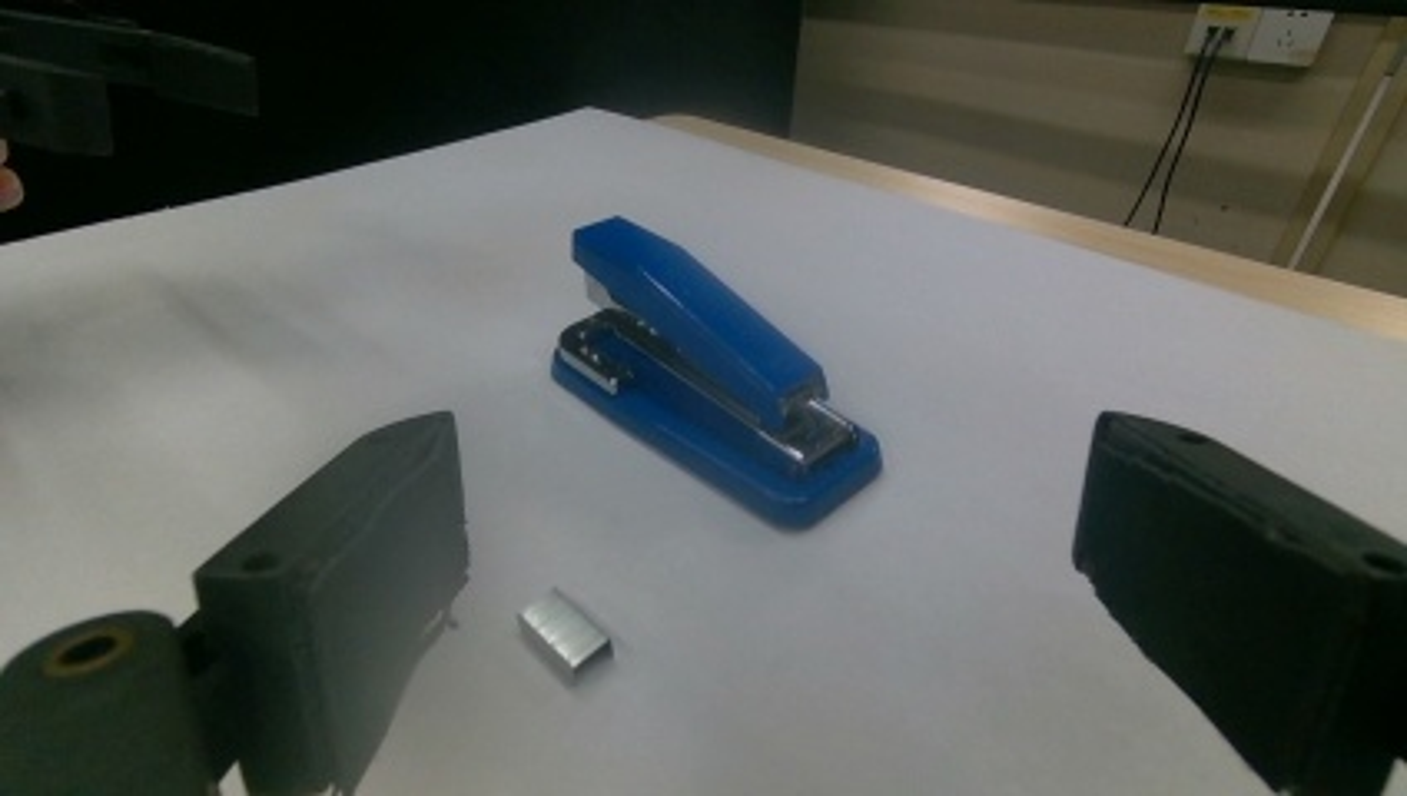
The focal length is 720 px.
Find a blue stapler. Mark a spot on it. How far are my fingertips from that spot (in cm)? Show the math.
Where the fingertips would meet: pixel (759, 439), depth ≈ 11.2 cm
Blue stapler: pixel (675, 359), depth ≈ 25.6 cm
Forward = object depth − fingertip depth = 25.6 − 11.2 = 14.4 cm
Right of the fingertips ≈ -1.8 cm
Down from the fingertips ≈ -2.0 cm
Straight-line distance = √(forward² + right² + down²) = √(14.4² + (-1.8)² + (-2.0)²) = 14.6 cm
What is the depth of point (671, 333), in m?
0.243
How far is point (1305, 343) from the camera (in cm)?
29.6
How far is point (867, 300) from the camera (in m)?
0.337
